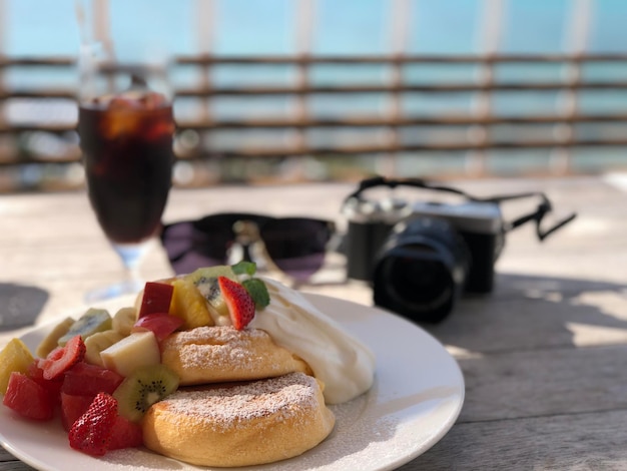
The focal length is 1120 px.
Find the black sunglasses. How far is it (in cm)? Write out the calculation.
Position in the image: (244, 232)
Opposite edges: (162, 241), (327, 243)
Span in pixels = √((327 − 162)² + (243 − 241)²) = 165 px
True span ≈ 13.3 cm
Distance = focal length × true span / span in pixels = 1120 × 13.3 / 165 = 90.3 cm
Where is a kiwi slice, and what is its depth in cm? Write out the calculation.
Position in the image: (144, 390)
Opposite edges: (117, 409), (172, 371)
Span in pixels = √((172 − 117)² + (409 − 371)²) = 67 px
True span ≈ 3.8 cm
Distance = focal length × true span / span in pixels = 1120 × 3.8 / 67 = 63.5 cm
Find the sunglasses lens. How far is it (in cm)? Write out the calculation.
Position in the image: (196, 245)
Opposite edges: (164, 248), (232, 239)
Span in pixels = √((232 − 164)² + (248 − 239)²) = 69 px
True span ≈ 5.5 cm
Distance = focal length × true span / span in pixels = 1120 × 5.5 / 69 = 89.3 cm
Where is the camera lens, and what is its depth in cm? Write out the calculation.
Position in the image: (421, 270)
Opposite edges: (403, 314), (442, 219)
Span in pixels = √((442 − 403)² + (314 − 219)²) = 103 px
True span ≈ 7.5 cm
Distance = focal length × true span / span in pixels = 1120 × 7.5 / 103 = 81.6 cm
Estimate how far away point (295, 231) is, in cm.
91.9
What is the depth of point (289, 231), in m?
0.919
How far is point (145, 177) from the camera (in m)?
0.826
